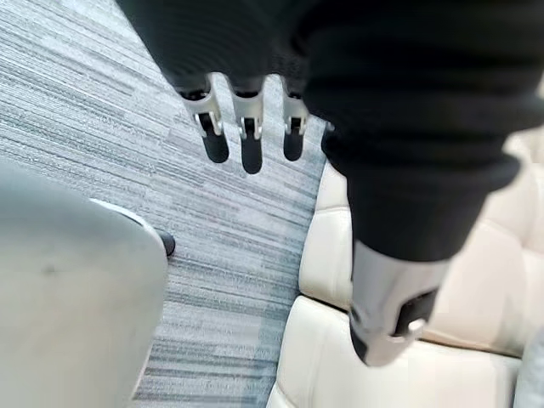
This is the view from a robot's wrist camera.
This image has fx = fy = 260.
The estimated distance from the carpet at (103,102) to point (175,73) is 57.2 cm.
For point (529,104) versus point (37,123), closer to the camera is point (529,104).
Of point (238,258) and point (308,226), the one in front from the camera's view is point (238,258).
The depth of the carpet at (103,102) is 52.7 cm.
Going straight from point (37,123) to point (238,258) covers 47.1 cm.
